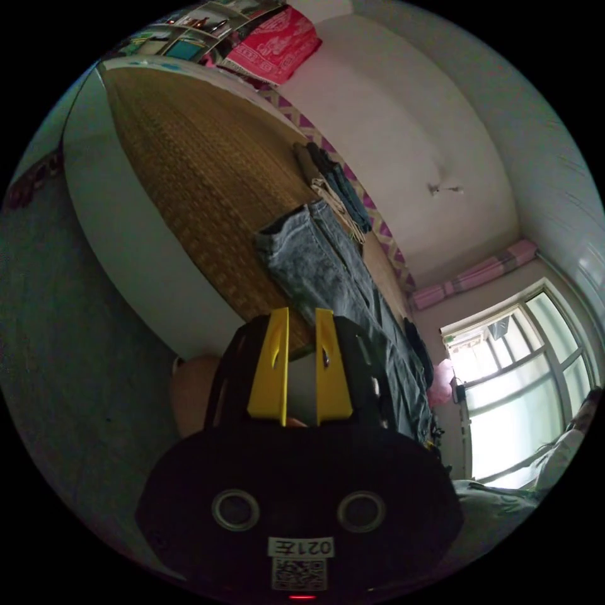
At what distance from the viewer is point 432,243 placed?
1.825m

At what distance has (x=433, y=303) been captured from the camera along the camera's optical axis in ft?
6.348

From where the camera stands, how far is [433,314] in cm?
187.1

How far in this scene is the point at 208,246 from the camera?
189 mm

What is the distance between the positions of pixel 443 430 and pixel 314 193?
1990mm

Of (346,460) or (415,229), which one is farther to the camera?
(415,229)

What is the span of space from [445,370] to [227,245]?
1576mm

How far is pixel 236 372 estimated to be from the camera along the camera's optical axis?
75 millimetres

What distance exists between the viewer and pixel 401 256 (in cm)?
206.7

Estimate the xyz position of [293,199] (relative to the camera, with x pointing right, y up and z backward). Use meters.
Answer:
(-0.027, 0.239, -0.354)

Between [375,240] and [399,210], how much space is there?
0.570 m

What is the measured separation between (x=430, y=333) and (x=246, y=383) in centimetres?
226.9

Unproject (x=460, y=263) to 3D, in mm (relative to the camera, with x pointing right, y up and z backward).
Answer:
(2077, 587, -1814)

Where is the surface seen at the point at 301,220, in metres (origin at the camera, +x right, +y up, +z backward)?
(-0.008, 0.139, -0.268)

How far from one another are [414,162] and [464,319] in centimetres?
182.8

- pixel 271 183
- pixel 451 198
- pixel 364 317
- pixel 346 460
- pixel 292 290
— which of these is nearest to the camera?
pixel 346 460

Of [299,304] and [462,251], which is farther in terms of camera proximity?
[462,251]

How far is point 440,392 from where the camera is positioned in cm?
105.5

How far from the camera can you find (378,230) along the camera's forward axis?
1.957m

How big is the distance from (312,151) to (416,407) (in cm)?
109.7

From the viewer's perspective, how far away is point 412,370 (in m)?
0.707

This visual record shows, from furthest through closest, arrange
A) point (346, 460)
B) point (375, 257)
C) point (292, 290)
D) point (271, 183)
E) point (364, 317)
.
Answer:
1. point (375, 257)
2. point (364, 317)
3. point (271, 183)
4. point (292, 290)
5. point (346, 460)

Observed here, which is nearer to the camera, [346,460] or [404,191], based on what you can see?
[346,460]
